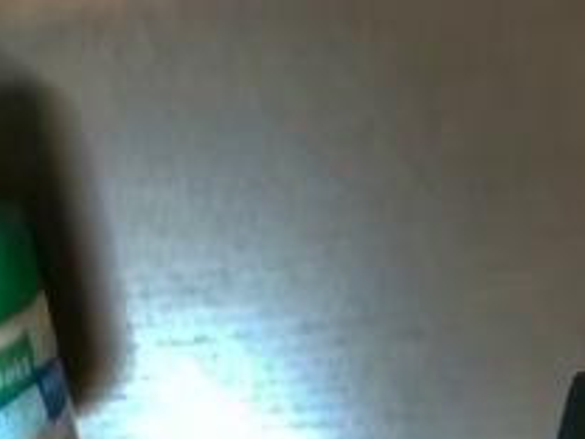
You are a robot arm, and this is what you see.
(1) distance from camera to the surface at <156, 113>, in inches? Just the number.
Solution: 10
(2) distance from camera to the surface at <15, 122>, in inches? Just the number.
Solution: 11
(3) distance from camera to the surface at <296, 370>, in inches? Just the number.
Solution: 11
